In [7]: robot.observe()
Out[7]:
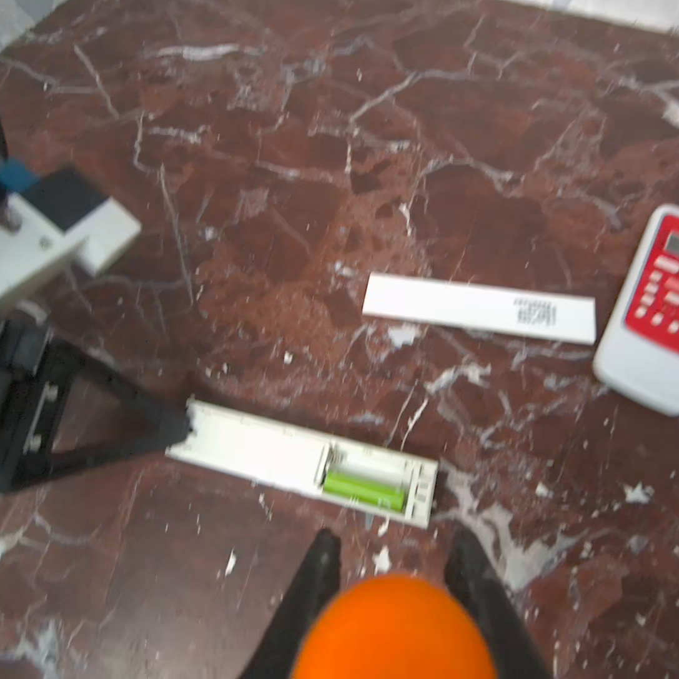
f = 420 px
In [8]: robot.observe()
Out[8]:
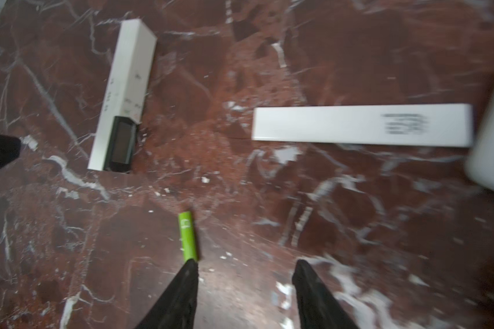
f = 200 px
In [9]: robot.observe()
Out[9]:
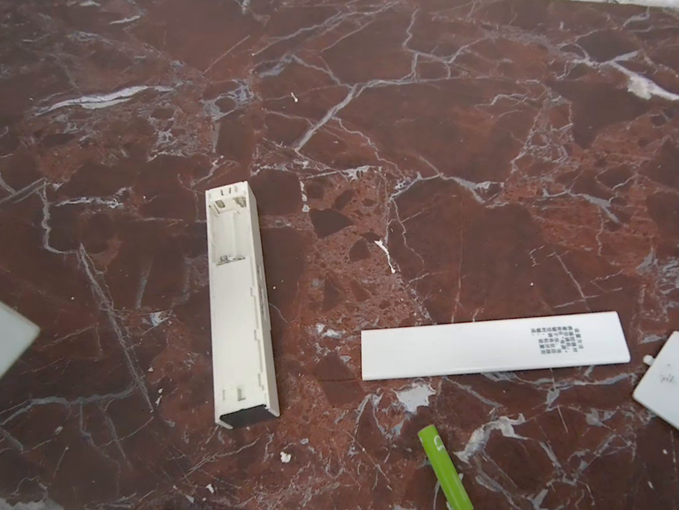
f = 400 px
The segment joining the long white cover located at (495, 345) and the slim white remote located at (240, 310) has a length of 15.0 cm.
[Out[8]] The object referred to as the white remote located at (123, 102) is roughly 15.3 cm long.
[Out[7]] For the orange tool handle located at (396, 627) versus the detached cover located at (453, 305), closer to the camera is the orange tool handle.
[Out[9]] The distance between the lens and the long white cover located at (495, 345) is 23.5 cm.
